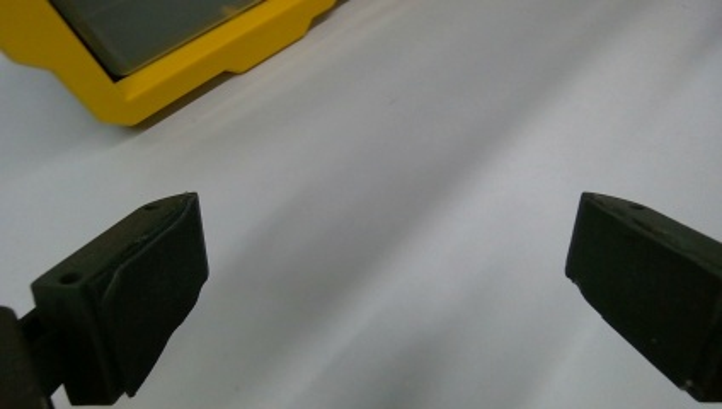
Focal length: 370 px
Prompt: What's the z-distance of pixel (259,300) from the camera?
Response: 152 millimetres

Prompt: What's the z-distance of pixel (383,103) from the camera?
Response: 203 millimetres

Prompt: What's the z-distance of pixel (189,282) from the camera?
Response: 85 millimetres

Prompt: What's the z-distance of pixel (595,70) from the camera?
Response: 210 millimetres

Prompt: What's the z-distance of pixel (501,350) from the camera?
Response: 140 millimetres

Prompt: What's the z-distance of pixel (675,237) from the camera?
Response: 68 millimetres

